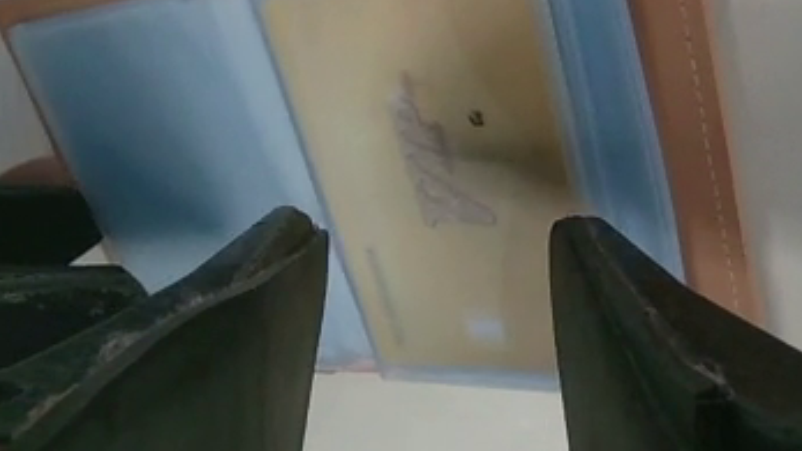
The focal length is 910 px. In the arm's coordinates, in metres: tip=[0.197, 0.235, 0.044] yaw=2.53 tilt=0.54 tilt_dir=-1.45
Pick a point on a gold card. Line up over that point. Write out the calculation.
Gold card: at (421, 77)
Going straight down, the gripper lands at: (492, 153)
Gap right in the image ≈ -0.015 m
Gap up in the image ≈ 0.011 m
Image right, in the arm's axes = (cos(yaw), sin(yaw)) = (cos(2.53), sin(2.53)) = (-0.819, 0.574)
Image up, in the arm's axes = (-sin(yaw), cos(yaw)) = (-0.574, -0.819)
Move = gap right × image right + gap up × image up = -0.015 × (-0.819, 0.574) + 0.011 × (-0.574, -0.819) = (0.006, -0.018) m
Goal = tip + move = (0.197, 0.235) + (0.006, -0.018) = (0.203, 0.217) m
Distance to move = √(0.006² + (-0.018)²) = 0.019 m
Lined up before the move (within 0.02 m)? 0.019 < 0.02, so yes
